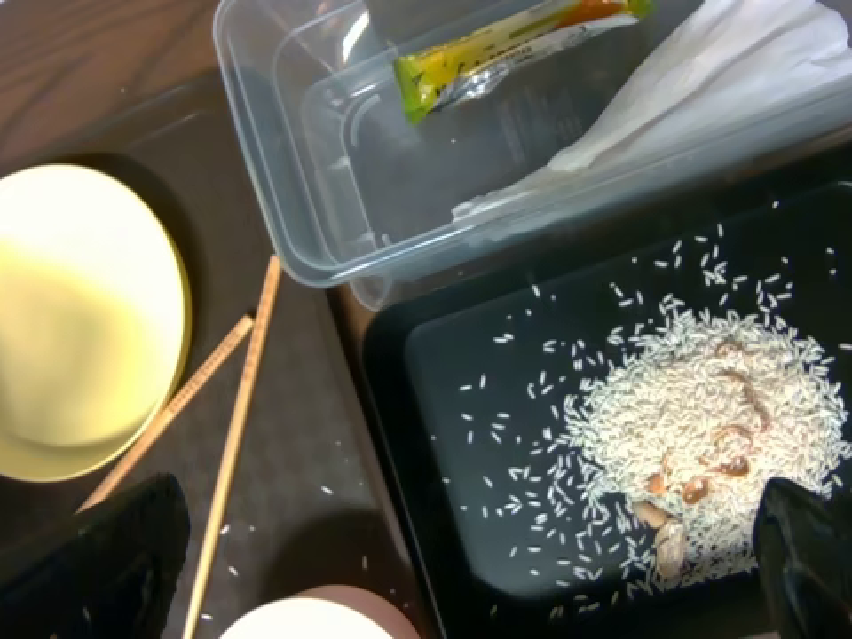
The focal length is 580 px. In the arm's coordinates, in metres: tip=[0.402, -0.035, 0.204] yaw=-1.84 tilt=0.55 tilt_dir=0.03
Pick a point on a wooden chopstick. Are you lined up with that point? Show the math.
Wooden chopstick: at (268, 291)
Going straight down, the gripper lands at: (536, 421)
Offset right in the picture ≈ -0.152 m
Offset up in the picture ≈ 0.071 m
Picture right, in the arm's axes = (cos(yaw), sin(yaw)) = (cos(-1.84), sin(-1.84)) = (-0.266, -0.964)
Picture up, in the arm's axes = (-sin(yaw), cos(yaw)) = (0.964, -0.266)
Move = offset right × picture right + offset up × picture up = -0.152 × (-0.266, -0.964) + 0.071 × (0.964, -0.266) = (0.109, 0.128) m
Target = tip + move = (0.402, -0.035) + (0.109, 0.128) = (0.511, 0.093) m
Distance to move = √(0.109² + 0.128²) = 0.168 m
Lined up (within 0.02 m)? 0.168 ≥ 0.02, so no
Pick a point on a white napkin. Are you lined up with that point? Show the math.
White napkin: at (755, 50)
Going straight down, the gripper lands at: (536, 421)
Offset right in the picture ≈ 0.109 m
Offset up in the picture ≈ 0.181 m
Picture right, in the arm's axes = (cos(yaw), sin(yaw)) = (cos(-1.84), sin(-1.84)) = (-0.266, -0.964)
Picture up, in the arm's axes = (-sin(yaw), cos(yaw)) = (0.964, -0.266)
Move = offset right × picture right + offset up × picture up = 0.109 × (-0.266, -0.964) + 0.181 × (0.964, -0.266) = (0.145, -0.153) m
Target = tip + move = (0.402, -0.035) + (0.145, -0.153) = (0.547, -0.188) m
Distance to move = √(0.145² + (-0.153)²) = 0.211 m
Lined up (within 0.02 m)? 0.211 ≥ 0.02, so no
